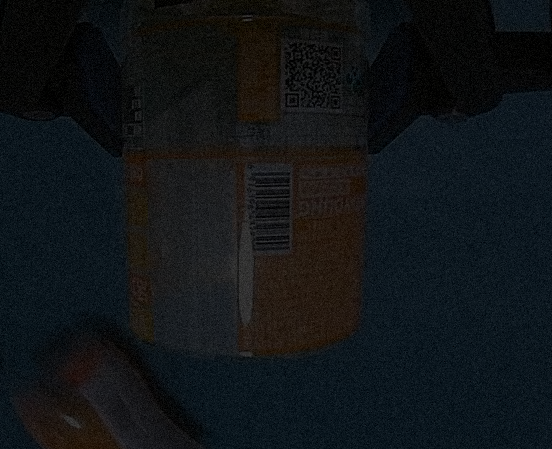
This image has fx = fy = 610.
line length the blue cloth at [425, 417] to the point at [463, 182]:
12 cm
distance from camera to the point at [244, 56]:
11 cm
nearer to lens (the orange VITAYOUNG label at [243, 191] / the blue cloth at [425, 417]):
The orange VITAYOUNG label
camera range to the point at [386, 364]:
28 cm
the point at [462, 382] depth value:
28 cm
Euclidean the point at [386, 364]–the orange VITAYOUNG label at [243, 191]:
19 cm
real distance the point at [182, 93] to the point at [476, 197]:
17 cm
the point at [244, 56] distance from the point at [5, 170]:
20 cm
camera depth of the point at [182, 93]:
12 cm
